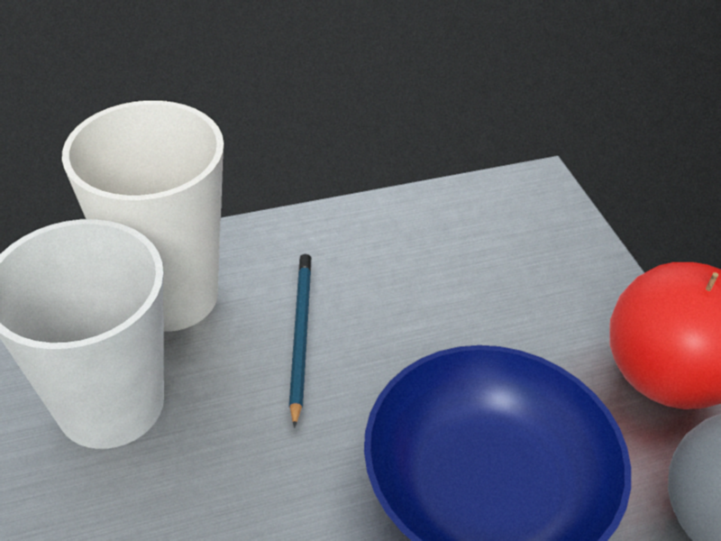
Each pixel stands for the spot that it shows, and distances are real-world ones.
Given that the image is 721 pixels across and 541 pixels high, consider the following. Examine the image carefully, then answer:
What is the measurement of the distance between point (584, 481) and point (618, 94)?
202.2 centimetres

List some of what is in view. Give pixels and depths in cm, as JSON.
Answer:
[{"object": "cup", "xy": [154, 165], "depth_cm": 45.3}, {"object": "bowl", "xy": [496, 451], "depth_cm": 41.6}]

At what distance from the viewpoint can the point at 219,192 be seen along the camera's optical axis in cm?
42.0

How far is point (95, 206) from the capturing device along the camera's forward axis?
39.1 centimetres

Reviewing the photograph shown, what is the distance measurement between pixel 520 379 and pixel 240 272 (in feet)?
0.567

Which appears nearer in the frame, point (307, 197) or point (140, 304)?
point (140, 304)

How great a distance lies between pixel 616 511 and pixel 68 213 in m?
1.690

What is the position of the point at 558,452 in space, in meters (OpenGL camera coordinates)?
(0.095, -0.087, -0.414)

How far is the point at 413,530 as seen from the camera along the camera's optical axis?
369mm

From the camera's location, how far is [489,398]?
1.410 ft

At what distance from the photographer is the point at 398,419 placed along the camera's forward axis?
1.350 feet

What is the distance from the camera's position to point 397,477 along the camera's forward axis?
0.396 meters

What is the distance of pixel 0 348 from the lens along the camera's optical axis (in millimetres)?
453

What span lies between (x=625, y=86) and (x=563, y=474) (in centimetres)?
205.6

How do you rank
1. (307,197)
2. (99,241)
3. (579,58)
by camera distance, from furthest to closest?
(579,58) > (307,197) > (99,241)

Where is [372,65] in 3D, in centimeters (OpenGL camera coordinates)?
(3.3, 55.0, -230.5)

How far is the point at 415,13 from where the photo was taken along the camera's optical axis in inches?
98.26

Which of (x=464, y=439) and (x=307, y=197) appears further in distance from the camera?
(x=307, y=197)
